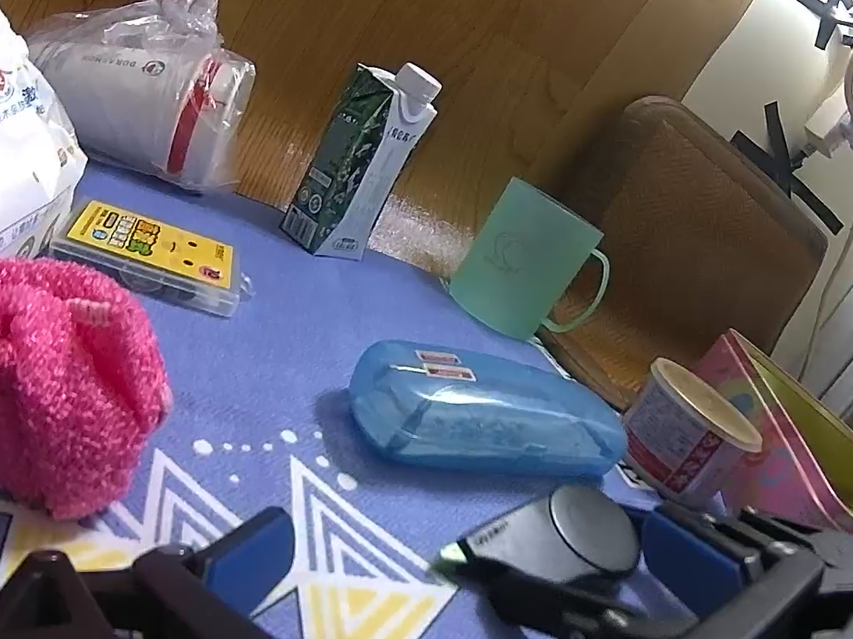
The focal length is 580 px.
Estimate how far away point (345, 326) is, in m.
0.29
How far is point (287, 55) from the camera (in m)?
0.37
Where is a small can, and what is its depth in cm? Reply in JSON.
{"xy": [685, 435], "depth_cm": 31.6}
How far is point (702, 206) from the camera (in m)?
0.51
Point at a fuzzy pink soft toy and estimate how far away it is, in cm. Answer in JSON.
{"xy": [40, 361], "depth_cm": 10.0}
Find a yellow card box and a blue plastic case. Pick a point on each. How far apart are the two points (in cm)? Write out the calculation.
Yellow card box: pixel (157, 259), depth ≈ 21.8 cm
Blue plastic case: pixel (433, 407), depth ≈ 21.6 cm
Difference in the image plane ≈ 13.5 cm
Depth difference = 21.8 − 21.6 = 0.2 cm
Straight-line distance = √(difference in the image plane² + depth difference²) = √(13.5² + 0.2²) = 13.5 cm
